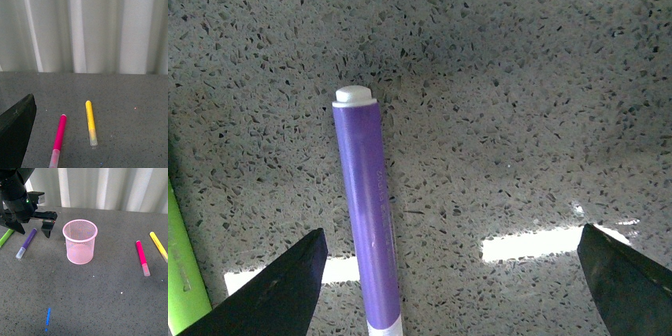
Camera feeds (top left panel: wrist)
How far is the pink pen at x=58, y=135 in front of your fingers, counting only the direction they point?
Options: 195 mm | 364 mm
195 mm
Up or down in the image to point at the pink pen at x=58, y=135?
Options: up | down
down
how much left or right till im lined up with the pink pen at x=58, y=135
Options: left: 86 mm | right: 86 mm
left: 86 mm
